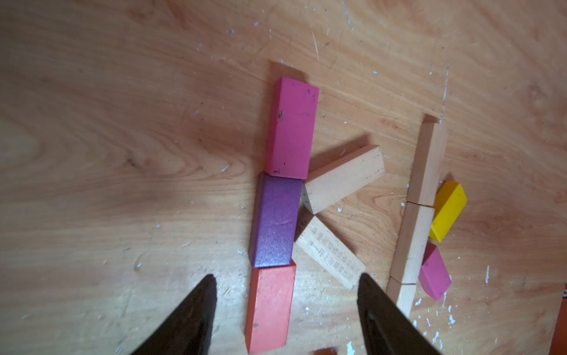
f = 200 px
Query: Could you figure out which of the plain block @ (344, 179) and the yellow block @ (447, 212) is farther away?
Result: yellow block
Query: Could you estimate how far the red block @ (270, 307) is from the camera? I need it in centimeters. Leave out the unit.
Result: 14.3
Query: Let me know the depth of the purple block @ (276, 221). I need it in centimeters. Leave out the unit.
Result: 13.7
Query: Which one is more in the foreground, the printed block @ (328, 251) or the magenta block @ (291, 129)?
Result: magenta block
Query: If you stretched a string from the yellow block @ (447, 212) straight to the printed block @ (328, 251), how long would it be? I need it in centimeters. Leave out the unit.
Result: 15.4
